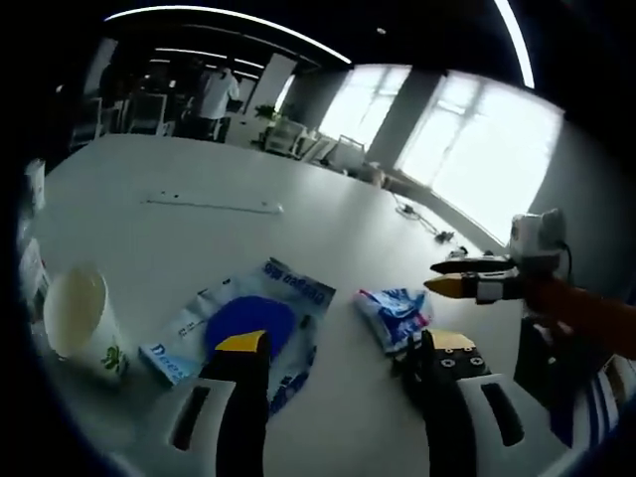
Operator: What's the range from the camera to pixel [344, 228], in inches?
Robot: 20.6 inches
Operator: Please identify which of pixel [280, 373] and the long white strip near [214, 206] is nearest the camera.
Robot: pixel [280, 373]
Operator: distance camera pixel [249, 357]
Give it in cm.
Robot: 7.9 centimetres
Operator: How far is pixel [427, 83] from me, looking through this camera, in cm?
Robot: 213.1 centimetres
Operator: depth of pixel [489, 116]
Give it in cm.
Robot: 162.6 centimetres
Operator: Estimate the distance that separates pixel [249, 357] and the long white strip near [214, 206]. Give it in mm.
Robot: 353 millimetres
